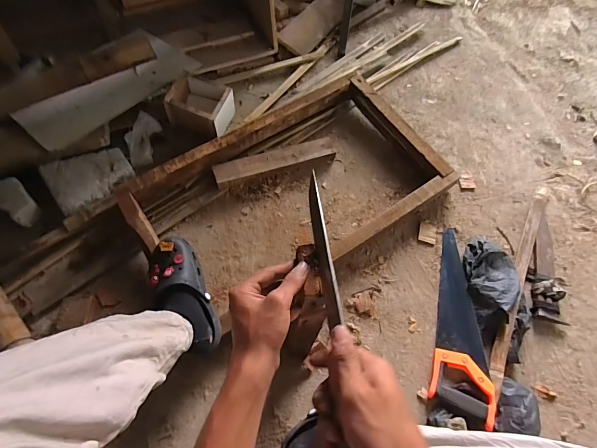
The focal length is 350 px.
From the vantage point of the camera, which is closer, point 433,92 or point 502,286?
point 502,286

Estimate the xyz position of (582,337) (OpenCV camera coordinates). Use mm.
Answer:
(630, 252, 774)

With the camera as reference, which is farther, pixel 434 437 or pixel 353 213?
pixel 353 213

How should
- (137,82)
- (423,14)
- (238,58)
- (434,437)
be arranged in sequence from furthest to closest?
1. (423,14)
2. (238,58)
3. (137,82)
4. (434,437)

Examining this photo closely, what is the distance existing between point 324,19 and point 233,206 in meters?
0.822

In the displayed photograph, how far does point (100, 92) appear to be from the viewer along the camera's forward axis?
40.21 inches

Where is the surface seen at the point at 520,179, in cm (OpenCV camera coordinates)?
(62.2, -12.5, 98.0)

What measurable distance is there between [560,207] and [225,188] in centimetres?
90.0

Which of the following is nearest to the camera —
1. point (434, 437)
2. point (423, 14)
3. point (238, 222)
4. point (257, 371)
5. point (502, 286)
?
point (257, 371)

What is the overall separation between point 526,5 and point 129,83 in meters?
1.569

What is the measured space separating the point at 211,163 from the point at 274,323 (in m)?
0.686

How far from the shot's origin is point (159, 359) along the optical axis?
525mm

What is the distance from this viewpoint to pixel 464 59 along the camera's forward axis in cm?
122.1

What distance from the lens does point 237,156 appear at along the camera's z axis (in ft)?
3.252

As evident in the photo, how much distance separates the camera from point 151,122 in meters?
1.059

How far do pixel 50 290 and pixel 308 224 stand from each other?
0.638 m

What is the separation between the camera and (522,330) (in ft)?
2.464

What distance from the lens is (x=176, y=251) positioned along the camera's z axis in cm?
73.6

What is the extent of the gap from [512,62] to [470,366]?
1.113 m

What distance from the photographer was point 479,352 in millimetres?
744

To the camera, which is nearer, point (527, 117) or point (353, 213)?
point (353, 213)

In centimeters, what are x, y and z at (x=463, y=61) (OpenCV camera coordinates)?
(57.7, -56.8, 121.9)

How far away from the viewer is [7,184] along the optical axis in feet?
2.978
